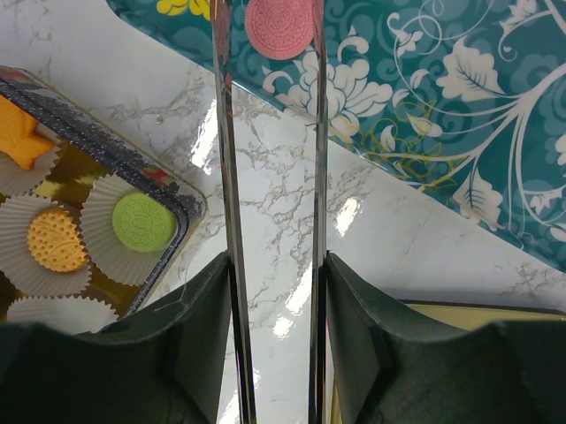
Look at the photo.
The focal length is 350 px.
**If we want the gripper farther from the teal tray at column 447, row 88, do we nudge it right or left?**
Left

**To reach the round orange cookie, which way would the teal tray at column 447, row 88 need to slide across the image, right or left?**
Left

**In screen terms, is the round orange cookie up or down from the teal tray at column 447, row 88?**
Down

